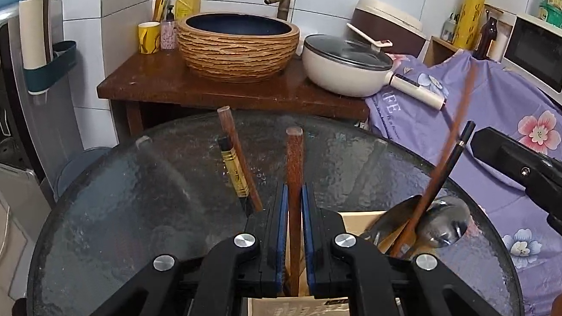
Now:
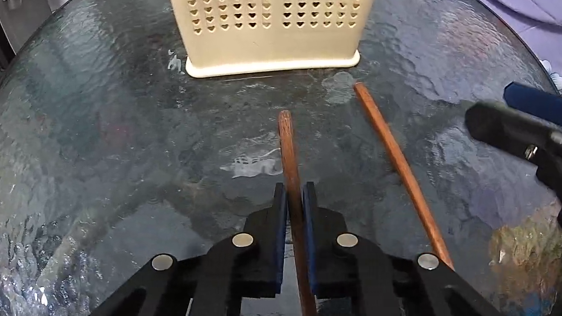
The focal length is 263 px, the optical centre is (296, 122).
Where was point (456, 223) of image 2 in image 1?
out of view
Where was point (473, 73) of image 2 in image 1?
hidden
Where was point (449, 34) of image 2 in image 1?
hidden
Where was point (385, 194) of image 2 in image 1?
out of view
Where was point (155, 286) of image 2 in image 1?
on the gripper
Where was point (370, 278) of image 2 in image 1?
on the gripper
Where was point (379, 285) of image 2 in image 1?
on the gripper
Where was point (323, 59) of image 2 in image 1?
out of view
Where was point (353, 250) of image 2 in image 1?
on the gripper
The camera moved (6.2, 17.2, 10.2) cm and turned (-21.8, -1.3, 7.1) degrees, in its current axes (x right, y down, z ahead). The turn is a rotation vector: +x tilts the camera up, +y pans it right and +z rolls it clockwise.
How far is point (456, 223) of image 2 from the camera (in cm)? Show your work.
In image 1: out of view, so can't triangulate
Depth by eye: about 12.6 cm
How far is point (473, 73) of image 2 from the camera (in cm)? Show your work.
In image 1: hidden, so can't triangulate
Depth by eye: about 21.6 cm
